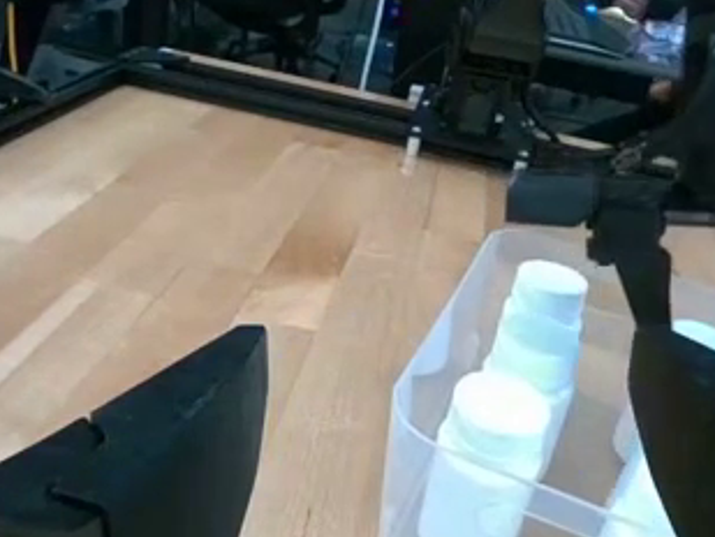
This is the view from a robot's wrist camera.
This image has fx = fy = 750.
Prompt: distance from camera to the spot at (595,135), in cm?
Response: 94.2cm

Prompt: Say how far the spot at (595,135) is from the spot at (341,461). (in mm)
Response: 723mm

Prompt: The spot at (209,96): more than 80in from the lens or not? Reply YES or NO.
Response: NO

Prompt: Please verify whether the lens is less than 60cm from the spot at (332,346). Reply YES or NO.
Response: YES

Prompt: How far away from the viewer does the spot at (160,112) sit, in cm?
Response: 71.6cm

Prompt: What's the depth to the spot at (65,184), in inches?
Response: 21.6in

